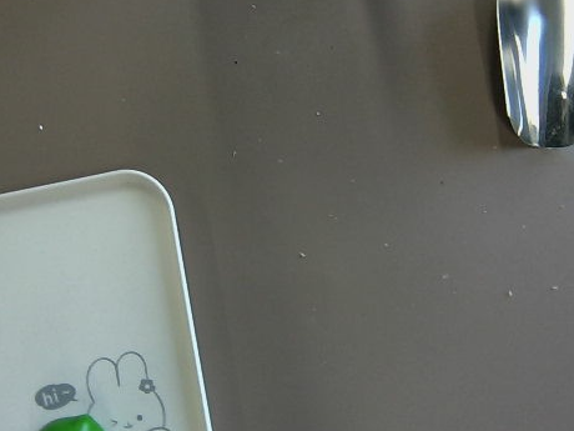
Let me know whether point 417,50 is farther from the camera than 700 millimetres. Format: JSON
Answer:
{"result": false}
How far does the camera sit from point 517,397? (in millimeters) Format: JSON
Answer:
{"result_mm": 377}
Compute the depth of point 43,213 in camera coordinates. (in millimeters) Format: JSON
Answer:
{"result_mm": 407}
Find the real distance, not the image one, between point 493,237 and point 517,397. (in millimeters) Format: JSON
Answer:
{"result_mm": 103}
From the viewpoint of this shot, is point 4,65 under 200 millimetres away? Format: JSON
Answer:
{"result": false}
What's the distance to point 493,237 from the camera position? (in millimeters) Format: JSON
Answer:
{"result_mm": 388}
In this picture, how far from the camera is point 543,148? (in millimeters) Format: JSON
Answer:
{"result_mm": 392}
